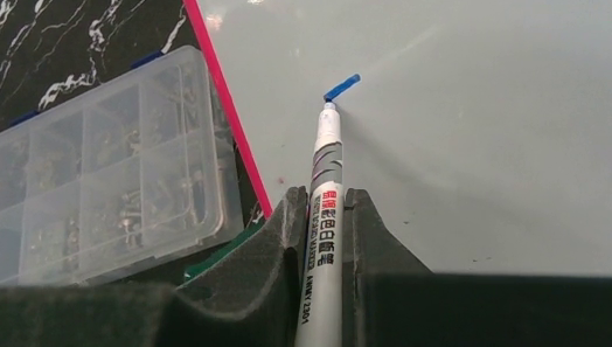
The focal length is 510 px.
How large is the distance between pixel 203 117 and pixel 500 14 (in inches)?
8.74

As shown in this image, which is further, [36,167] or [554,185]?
[36,167]

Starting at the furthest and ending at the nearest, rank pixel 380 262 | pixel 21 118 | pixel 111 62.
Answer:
pixel 111 62 > pixel 21 118 > pixel 380 262

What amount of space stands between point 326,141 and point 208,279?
0.290ft

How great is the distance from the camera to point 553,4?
0.138 metres

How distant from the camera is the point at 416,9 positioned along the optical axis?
0.523ft

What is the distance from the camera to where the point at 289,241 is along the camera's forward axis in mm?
101

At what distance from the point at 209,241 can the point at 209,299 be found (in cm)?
24.5

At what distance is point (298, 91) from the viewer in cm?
20.3

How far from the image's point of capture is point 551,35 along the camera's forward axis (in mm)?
144

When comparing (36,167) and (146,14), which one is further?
(146,14)

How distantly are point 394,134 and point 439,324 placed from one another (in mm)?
167

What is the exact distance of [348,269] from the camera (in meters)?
0.088

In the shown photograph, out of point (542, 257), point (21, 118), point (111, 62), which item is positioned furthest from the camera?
point (111, 62)

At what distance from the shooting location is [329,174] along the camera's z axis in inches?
5.75

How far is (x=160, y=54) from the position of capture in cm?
35.8

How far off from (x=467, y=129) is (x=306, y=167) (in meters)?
0.077

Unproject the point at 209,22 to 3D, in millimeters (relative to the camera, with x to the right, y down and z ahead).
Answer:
(-37, -59, 199)

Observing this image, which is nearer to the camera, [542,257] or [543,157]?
[543,157]

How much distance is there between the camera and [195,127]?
33.1cm

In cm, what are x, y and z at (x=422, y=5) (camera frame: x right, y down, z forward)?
(3.7, -5.4, 15.7)

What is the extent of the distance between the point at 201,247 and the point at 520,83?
21.8cm

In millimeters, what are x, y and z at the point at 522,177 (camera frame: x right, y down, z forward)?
(80, 1, 180)
